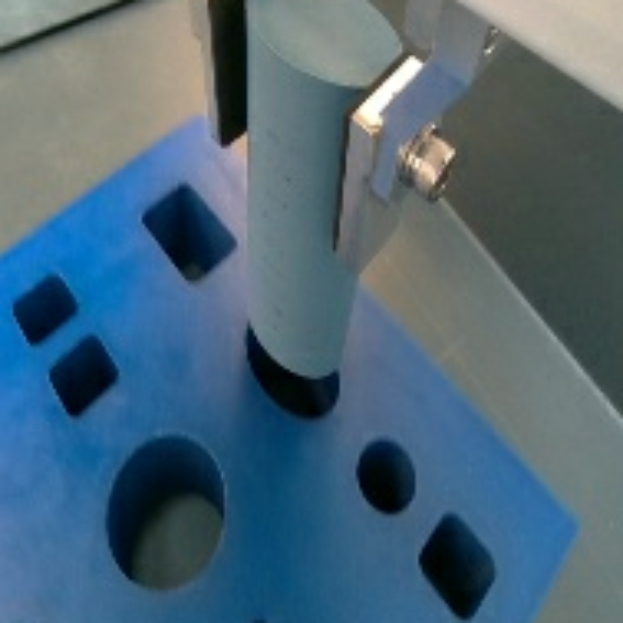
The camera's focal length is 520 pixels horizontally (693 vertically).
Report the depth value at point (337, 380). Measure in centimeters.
21.8 cm or so.

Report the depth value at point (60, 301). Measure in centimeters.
23.3 cm or so.

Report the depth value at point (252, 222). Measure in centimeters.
15.7 cm or so.

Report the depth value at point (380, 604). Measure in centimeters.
18.2 cm or so.

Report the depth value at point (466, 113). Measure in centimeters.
30.9 cm or so.

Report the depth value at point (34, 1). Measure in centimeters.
36.2 cm or so.

